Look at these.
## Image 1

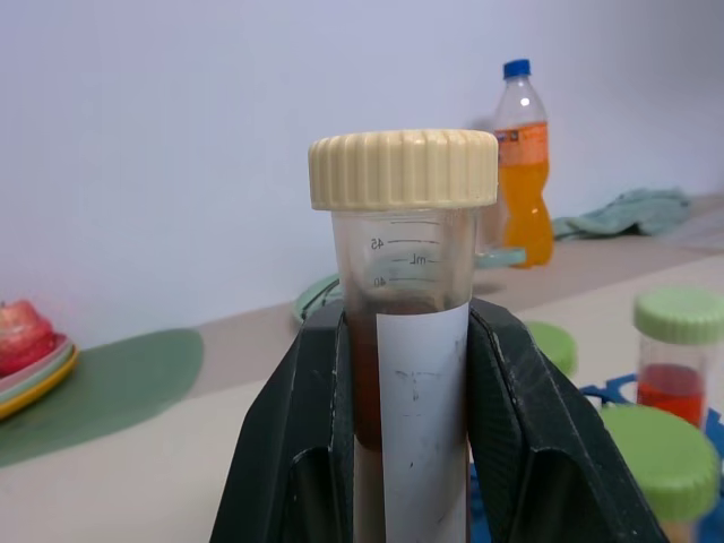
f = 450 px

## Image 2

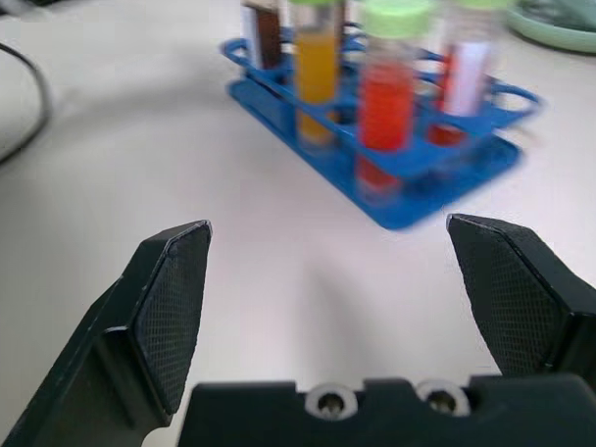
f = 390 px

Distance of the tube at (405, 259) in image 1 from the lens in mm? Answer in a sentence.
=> The z-distance from the camera to the tube at (405, 259) in image 1 is 75 mm.
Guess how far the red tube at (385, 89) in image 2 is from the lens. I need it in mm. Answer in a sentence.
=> Looking through the camera, the red tube at (385, 89) in image 2 is about 189 mm away.
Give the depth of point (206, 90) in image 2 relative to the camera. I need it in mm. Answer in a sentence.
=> Along the camera's viewing axis, point (206, 90) in image 2 is 367 mm out.
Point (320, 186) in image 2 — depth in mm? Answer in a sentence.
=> Looking through the camera, point (320, 186) in image 2 is about 260 mm away.
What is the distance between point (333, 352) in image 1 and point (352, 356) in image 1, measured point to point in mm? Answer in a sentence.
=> Taking depth into account, point (333, 352) in image 1 and point (352, 356) in image 1 are 10 mm apart.
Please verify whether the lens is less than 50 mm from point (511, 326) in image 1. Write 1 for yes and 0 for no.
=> 0
